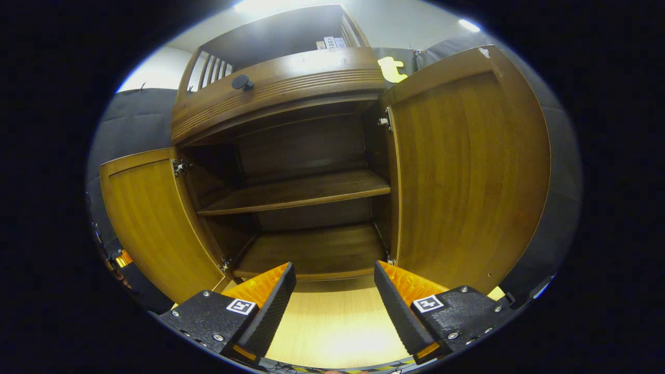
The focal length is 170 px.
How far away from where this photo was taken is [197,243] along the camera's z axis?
34.7 cm

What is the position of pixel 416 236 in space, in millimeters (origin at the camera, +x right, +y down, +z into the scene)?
(154, 95, 270)

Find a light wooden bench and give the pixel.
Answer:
(332, 322)

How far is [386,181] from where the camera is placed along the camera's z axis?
0.391 m

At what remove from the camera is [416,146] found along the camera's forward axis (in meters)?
0.225

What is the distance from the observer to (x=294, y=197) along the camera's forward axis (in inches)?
14.99

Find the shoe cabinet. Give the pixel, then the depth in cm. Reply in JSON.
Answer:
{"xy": [291, 83], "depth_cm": 25.4}

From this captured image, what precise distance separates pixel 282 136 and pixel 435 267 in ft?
2.165

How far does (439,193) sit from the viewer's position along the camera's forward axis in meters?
0.192

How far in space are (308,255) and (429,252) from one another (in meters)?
0.438

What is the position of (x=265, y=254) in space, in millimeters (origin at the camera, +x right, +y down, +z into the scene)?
(-272, 285, 579)

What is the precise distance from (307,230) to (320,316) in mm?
443

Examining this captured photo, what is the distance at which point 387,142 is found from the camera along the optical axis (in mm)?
320

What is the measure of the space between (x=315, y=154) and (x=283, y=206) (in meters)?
0.339

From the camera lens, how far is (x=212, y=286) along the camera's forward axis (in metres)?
0.330

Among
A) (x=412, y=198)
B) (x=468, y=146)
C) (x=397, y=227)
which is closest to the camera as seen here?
(x=468, y=146)

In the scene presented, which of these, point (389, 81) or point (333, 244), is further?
point (389, 81)

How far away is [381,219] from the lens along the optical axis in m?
0.545

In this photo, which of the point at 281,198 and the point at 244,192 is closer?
the point at 281,198
